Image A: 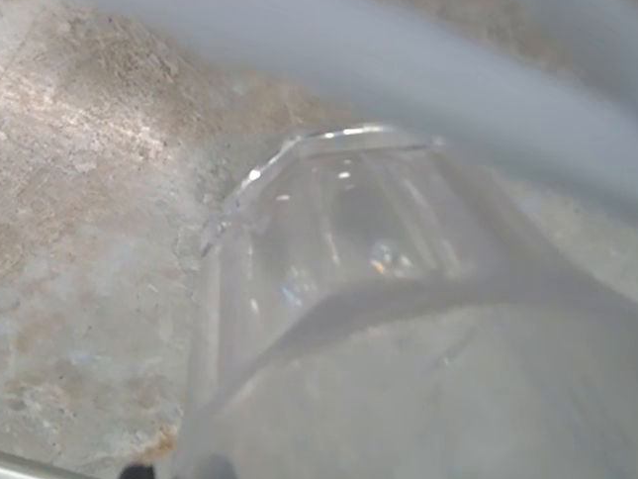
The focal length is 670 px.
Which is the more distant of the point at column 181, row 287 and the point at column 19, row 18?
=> point at column 181, row 287
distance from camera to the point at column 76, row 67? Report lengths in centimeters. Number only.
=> 13.7
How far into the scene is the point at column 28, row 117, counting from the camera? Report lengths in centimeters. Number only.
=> 14.0
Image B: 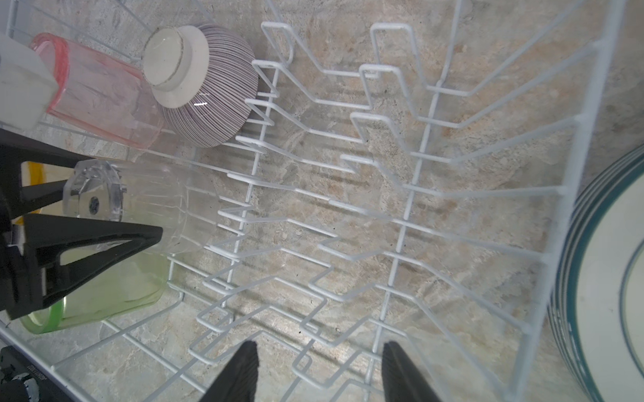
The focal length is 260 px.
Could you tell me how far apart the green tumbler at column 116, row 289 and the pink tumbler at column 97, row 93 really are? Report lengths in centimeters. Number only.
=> 17.2
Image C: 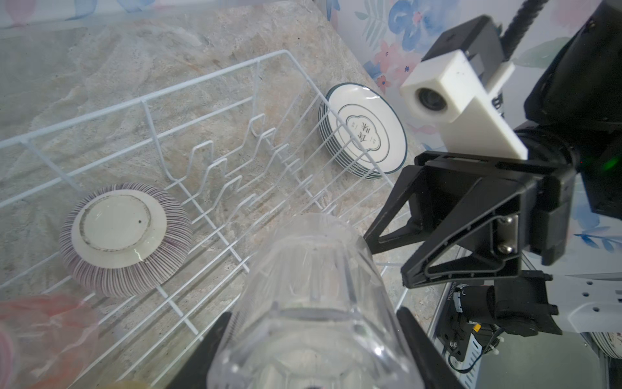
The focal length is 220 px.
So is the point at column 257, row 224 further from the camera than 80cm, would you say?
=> No
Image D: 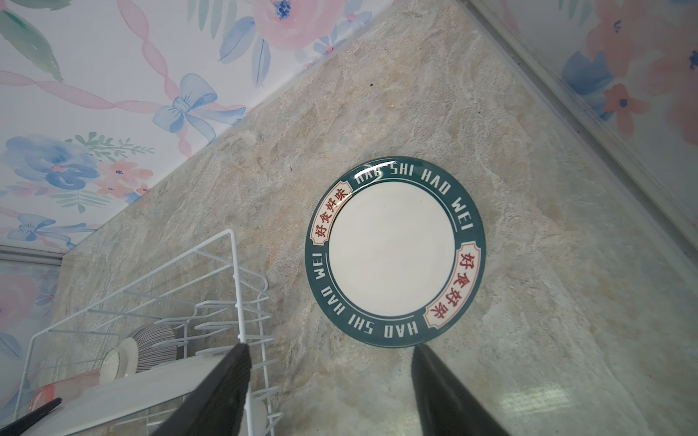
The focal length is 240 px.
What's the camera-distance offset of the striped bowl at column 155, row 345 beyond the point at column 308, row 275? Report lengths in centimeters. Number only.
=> 4.7
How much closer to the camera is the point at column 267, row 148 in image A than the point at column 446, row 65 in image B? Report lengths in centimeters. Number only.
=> 5.7
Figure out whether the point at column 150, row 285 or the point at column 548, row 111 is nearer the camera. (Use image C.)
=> point at column 548, row 111
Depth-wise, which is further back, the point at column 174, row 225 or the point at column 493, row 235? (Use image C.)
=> point at column 174, row 225
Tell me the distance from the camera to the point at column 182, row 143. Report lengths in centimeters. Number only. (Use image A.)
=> 15.2
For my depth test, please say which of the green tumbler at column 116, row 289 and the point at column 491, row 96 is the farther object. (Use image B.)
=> green tumbler at column 116, row 289
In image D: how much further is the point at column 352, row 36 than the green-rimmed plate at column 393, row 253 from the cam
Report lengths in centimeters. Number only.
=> 14.6
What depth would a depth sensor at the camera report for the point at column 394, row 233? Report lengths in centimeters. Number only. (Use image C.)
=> 19.0
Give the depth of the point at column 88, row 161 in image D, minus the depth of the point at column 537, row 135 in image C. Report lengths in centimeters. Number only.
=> 35.2
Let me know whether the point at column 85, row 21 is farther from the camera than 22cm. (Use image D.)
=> Yes
